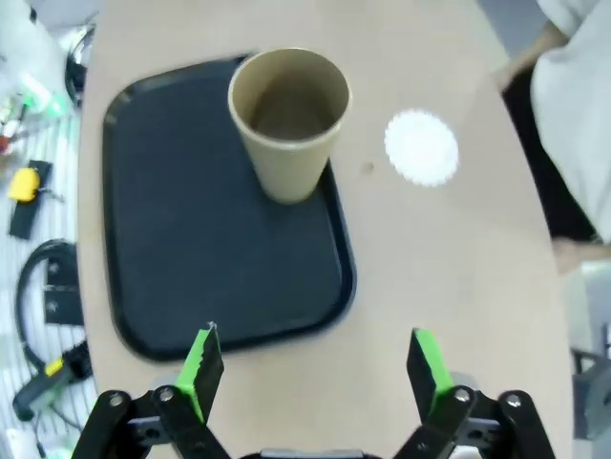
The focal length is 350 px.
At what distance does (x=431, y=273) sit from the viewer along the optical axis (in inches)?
14.51

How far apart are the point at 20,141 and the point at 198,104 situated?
0.475 m

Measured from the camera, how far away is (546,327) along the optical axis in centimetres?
36.5

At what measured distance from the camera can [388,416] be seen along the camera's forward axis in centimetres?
33.5

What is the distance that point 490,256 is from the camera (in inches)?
14.84

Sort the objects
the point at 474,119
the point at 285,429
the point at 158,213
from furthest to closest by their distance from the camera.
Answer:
the point at 474,119, the point at 158,213, the point at 285,429

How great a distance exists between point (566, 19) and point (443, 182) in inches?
16.90

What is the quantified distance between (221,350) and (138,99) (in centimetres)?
32.5

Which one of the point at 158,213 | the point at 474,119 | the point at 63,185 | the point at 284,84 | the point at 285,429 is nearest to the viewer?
the point at 284,84

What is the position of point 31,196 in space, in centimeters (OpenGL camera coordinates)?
(-49.2, 7.9, -47.3)

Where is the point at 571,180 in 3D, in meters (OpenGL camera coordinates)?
(0.418, 0.096, -0.429)

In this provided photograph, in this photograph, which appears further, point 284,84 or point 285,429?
point 285,429

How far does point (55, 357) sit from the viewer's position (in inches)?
17.65

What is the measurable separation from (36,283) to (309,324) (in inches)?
19.40

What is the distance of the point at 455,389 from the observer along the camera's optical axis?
0.091 m

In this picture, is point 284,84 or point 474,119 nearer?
point 284,84

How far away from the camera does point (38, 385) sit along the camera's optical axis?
396 millimetres

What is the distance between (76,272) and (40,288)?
9.8 cm

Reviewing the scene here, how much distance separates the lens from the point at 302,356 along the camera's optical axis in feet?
1.126

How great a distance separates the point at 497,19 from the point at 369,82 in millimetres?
1938

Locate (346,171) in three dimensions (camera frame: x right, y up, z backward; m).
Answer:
(0.043, 0.078, -0.384)

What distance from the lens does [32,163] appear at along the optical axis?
490mm

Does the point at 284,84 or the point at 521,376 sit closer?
the point at 284,84
